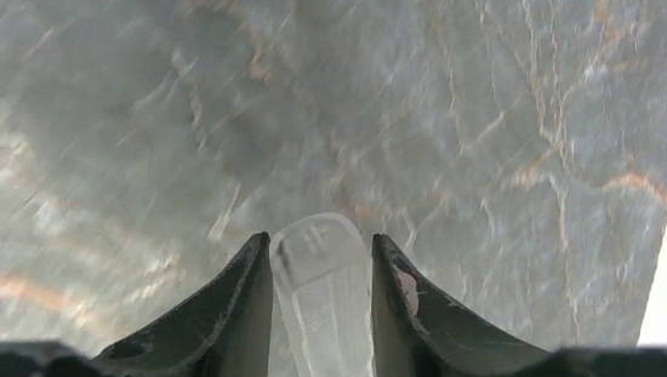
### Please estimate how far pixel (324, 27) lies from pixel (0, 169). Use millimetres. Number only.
92

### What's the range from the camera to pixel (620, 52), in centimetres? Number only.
21.4

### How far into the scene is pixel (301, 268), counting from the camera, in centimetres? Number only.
18.9

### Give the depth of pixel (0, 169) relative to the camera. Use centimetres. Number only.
12.7

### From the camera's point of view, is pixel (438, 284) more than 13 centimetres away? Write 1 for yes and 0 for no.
1

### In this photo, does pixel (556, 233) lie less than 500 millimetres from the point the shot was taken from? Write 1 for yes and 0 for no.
1

